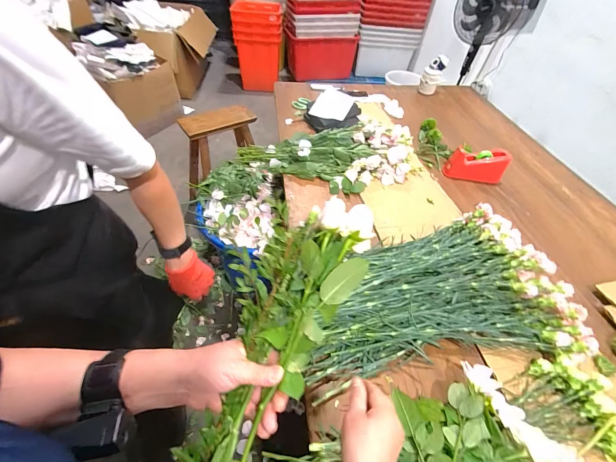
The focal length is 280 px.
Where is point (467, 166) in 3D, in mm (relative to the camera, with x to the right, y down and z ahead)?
(609, -248, 1053)

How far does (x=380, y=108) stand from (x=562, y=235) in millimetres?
978

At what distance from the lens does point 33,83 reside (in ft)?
0.998

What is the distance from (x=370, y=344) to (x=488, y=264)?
1.209 feet

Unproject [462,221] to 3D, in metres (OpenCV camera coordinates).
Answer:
(0.457, -0.029, 0.816)

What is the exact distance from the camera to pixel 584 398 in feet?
1.735

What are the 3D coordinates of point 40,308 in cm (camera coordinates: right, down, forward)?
(-43.2, 12.4, 44.4)

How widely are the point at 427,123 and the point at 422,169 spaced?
16.17 inches

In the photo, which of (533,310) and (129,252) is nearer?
(129,252)

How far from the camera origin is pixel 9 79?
0.291m

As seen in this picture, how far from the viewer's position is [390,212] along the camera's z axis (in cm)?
90.0

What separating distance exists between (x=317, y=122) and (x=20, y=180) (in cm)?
107.5

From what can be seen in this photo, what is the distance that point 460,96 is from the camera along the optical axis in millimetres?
1612

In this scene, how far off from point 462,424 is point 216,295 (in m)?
1.294

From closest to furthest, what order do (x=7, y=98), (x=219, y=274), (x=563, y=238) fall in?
(x=7, y=98) → (x=563, y=238) → (x=219, y=274)

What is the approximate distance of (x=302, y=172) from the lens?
1.002m

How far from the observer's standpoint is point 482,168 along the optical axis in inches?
41.07

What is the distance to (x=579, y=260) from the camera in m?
0.875

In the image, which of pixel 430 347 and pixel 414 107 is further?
pixel 414 107

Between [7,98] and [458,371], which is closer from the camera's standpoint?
[7,98]

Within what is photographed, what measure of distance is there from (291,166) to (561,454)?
950 mm

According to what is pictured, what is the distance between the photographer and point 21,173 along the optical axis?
36.6 cm

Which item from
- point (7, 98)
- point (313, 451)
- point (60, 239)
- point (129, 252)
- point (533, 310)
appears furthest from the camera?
point (533, 310)
